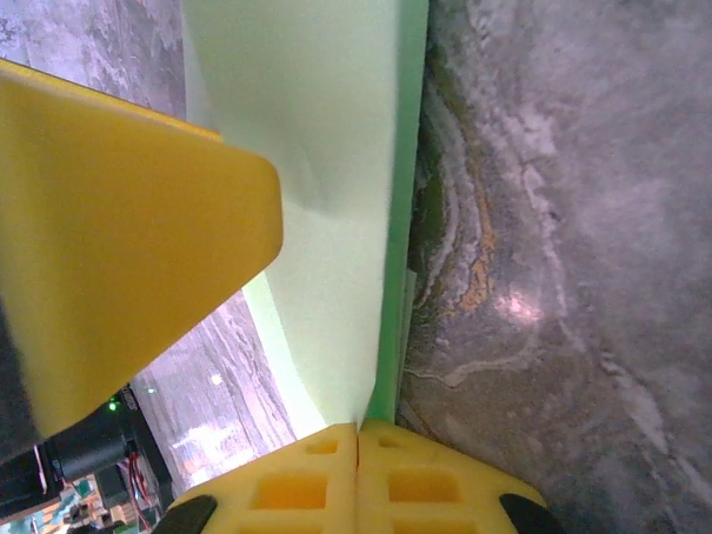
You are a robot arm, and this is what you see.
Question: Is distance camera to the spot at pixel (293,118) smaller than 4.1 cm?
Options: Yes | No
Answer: No

